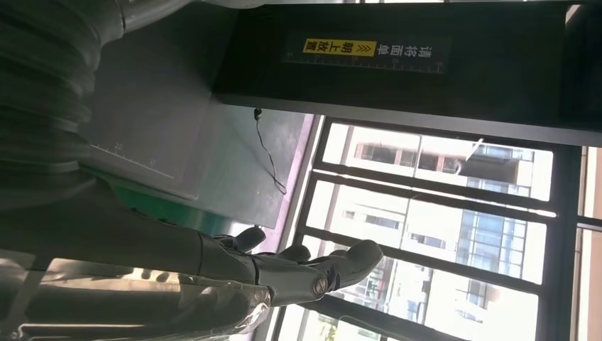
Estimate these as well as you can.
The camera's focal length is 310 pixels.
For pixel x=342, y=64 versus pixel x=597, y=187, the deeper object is pixel x=597, y=187.
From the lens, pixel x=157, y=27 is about 0.169 metres away.
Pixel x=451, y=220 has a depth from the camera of 0.993 metres.
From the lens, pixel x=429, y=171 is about 1.072 metres away.
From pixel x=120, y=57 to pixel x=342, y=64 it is 0.123 metres.
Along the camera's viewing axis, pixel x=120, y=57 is 0.153 metres out.
